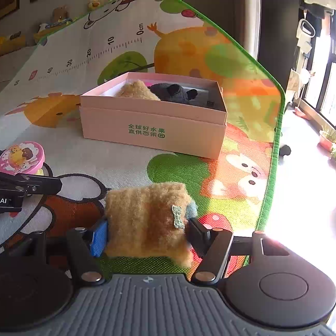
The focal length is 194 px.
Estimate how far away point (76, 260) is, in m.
0.064
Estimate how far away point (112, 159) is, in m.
0.245
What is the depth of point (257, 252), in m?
0.069
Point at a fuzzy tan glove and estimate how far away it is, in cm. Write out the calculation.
Pixel: (146, 219)
Opposite edges: (107, 220), (185, 225)
Span in pixels = √((185 − 107)² + (225 − 220)²) = 78 px
Actual span ≈ 5.2 cm
Distance from the camera = focal length × actual span / span in pixels = 194 × 5.2 / 78 = 12.9 cm
